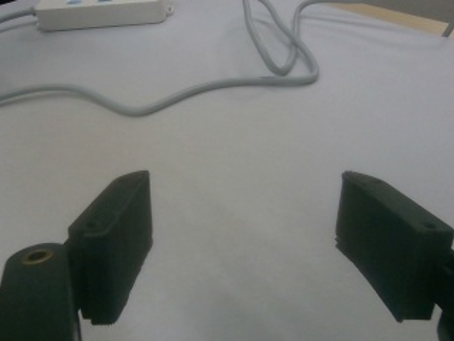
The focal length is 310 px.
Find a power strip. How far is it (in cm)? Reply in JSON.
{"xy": [63, 14], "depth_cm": 39.1}
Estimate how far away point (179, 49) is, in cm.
34.1
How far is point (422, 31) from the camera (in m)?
0.350
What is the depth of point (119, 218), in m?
0.073
